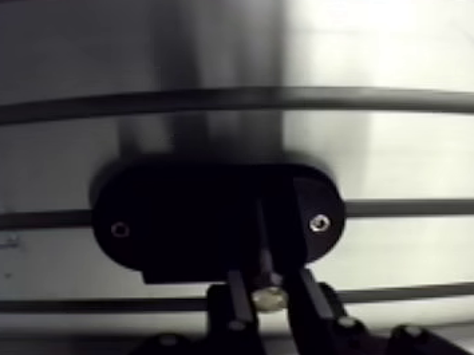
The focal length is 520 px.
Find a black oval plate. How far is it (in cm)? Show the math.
Pixel: (176, 224)
Edge pixels: (91, 222), (344, 222)
Size in pixels = 344 - 91 = 253 px
Real size: about 10.4 cm
Distance = focal length * real size / size in pixels = 520 * 10.4 / 253 = 21.4 cm
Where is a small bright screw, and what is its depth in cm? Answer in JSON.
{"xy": [119, 228], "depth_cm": 20.8}
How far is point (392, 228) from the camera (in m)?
0.217
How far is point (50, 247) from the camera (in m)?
0.228
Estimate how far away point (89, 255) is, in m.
0.230
